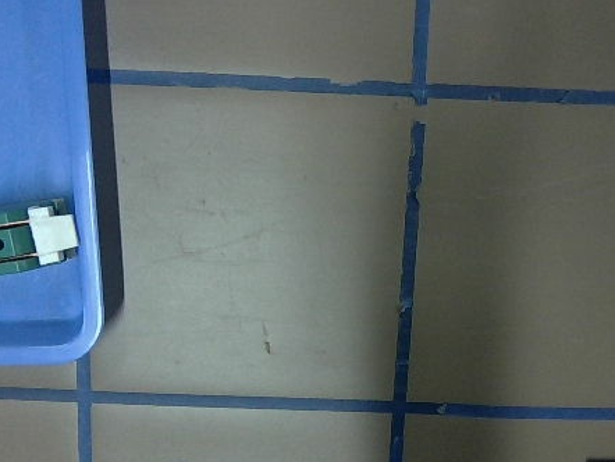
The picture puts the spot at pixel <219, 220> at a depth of 47.4 cm.
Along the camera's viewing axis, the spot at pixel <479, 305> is 47.9 cm out.
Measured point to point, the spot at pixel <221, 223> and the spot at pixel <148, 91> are 10.6 cm apart.
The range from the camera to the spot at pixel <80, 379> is 49.6 cm.
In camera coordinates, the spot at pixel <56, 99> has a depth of 46.2 cm.
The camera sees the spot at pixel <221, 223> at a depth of 47.4 cm.
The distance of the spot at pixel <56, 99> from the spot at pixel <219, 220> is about 14.1 cm.
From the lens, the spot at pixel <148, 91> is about 46.1 cm away.
